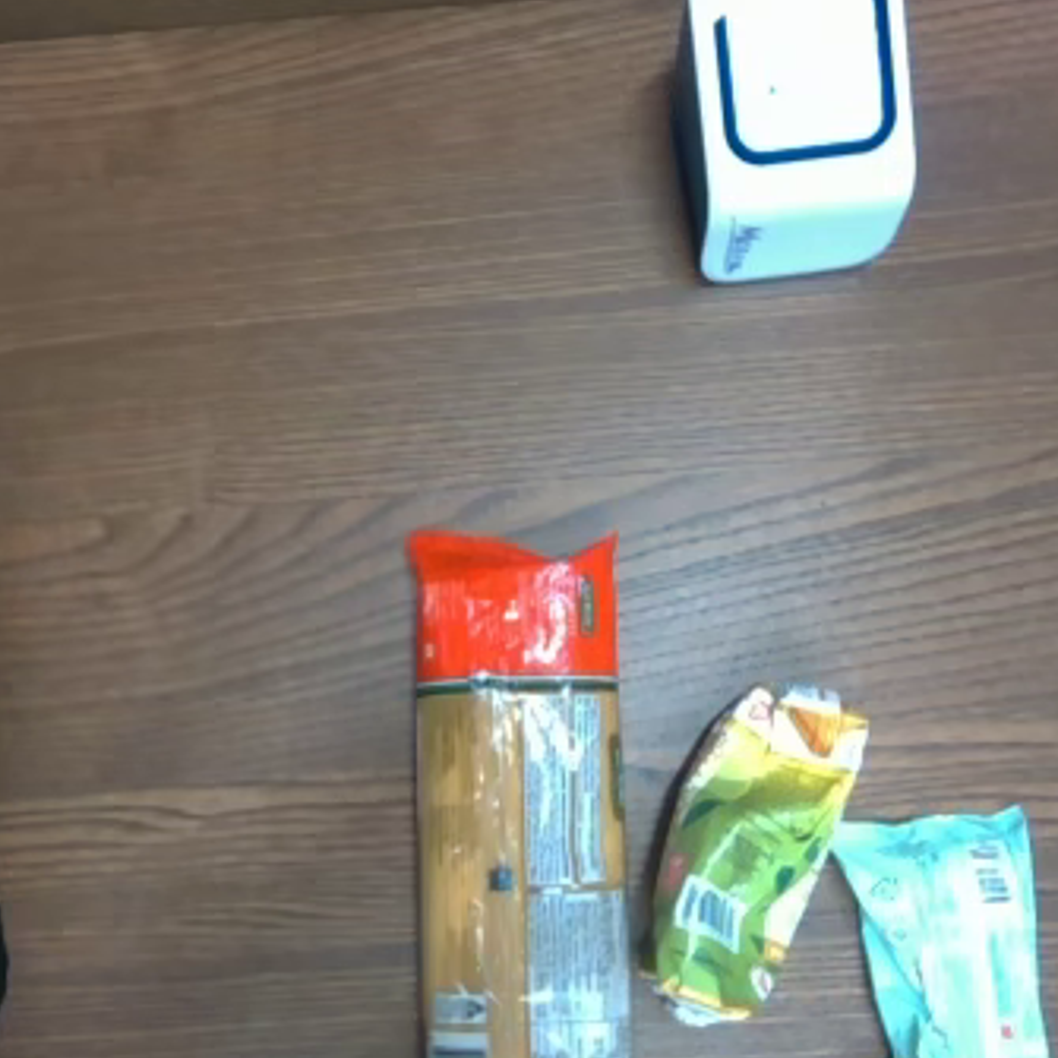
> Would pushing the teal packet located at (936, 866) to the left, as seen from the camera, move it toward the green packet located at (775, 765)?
yes
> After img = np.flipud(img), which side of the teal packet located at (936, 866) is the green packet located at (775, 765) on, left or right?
left
